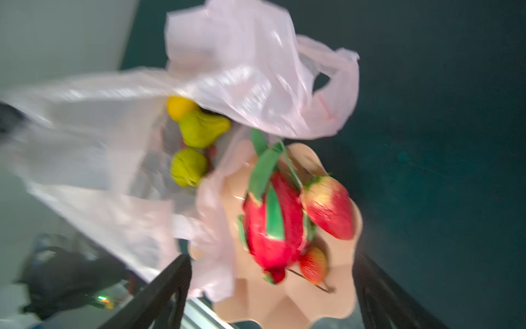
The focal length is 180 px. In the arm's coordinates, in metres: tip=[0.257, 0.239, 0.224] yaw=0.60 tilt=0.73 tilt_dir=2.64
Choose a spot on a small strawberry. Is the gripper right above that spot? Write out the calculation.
Small strawberry: at (313, 264)
Spot straight below the gripper: (313, 221)
Gap right in the picture ≈ -0.003 m
Gap up in the picture ≈ -0.051 m
Picture right, in the arm's axes = (cos(yaw), sin(yaw)) = (cos(0.60), sin(0.60)) = (0.825, 0.565)
Picture up, in the arm's axes = (-sin(yaw), cos(yaw)) = (-0.565, 0.825)
Move = gap right × picture right + gap up × picture up = -0.003 × (0.825, 0.565) + (-0.051) × (-0.565, 0.825) = (0.026, -0.044) m
Target = tip + move = (0.257, 0.239) + (0.026, -0.044) = (0.283, 0.195) m
Distance to move = √(0.026² + (-0.044)²) = 0.051 m
Lined up (within 0.02 m)? 0.051 ≥ 0.02, so no
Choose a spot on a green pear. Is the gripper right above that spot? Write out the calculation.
Green pear: at (203, 129)
Spot straight below the gripper: (313, 221)
Gap right in the picture ≈ -0.187 m
Gap up in the picture ≈ 0.140 m
Picture right, in the arm's axes = (cos(yaw), sin(yaw)) = (cos(0.60), sin(0.60)) = (0.825, 0.565)
Picture up, in the arm's axes = (-sin(yaw), cos(yaw)) = (-0.565, 0.825)
Move = gap right × picture right + gap up × picture up = -0.187 × (0.825, 0.565) + 0.140 × (-0.565, 0.825) = (-0.233, 0.010) m
Target = tip + move = (0.257, 0.239) + (-0.233, 0.010) = (0.024, 0.249) m
Distance to move = √((-0.233)² + 0.010²) = 0.233 m
Lined up (within 0.02 m)? 0.233 ≥ 0.02, so no
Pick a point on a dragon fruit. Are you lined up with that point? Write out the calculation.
Dragon fruit: at (273, 225)
Spot straight below the gripper: (313, 221)
Gap right in the picture ≈ -0.038 m
Gap up in the picture ≈ 0.001 m
Picture right, in the arm's axes = (cos(yaw), sin(yaw)) = (cos(0.60), sin(0.60)) = (0.825, 0.565)
Picture up, in the arm's axes = (-sin(yaw), cos(yaw)) = (-0.565, 0.825)
Move = gap right × picture right + gap up × picture up = -0.038 × (0.825, 0.565) + 0.001 × (-0.565, 0.825) = (-0.032, -0.021) m
Target = tip + move = (0.257, 0.239) + (-0.032, -0.021) = (0.225, 0.218) m
Distance to move = √((-0.032)² + (-0.021)²) = 0.038 m
Lined up (within 0.02 m)? 0.038 ≥ 0.02, so no
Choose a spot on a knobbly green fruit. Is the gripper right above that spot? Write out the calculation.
Knobbly green fruit: at (188, 168)
Spot straight below the gripper: (313, 221)
Gap right in the picture ≈ -0.210 m
Gap up in the picture ≈ 0.076 m
Picture right, in the arm's axes = (cos(yaw), sin(yaw)) = (cos(0.60), sin(0.60)) = (0.825, 0.565)
Picture up, in the arm's axes = (-sin(yaw), cos(yaw)) = (-0.565, 0.825)
Move = gap right × picture right + gap up × picture up = -0.210 × (0.825, 0.565) + 0.076 × (-0.565, 0.825) = (-0.216, -0.056) m
Target = tip + move = (0.257, 0.239) + (-0.216, -0.056) = (0.041, 0.183) m
Distance to move = √((-0.216)² + (-0.056)²) = 0.223 m
Lined up (within 0.02 m)? 0.223 ≥ 0.02, so no
